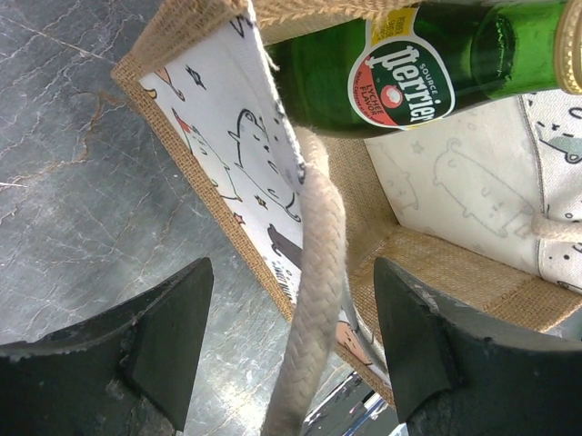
### distance camera point <111, 240>
Report lengths in cm.
21.3 centimetres

### What's the camera's distance to point <504, 193>? Report lengths in cm.
20.3 centimetres

### Estimate the camera's range to point <163, 119>. Report lengths in cm.
20.3 centimetres

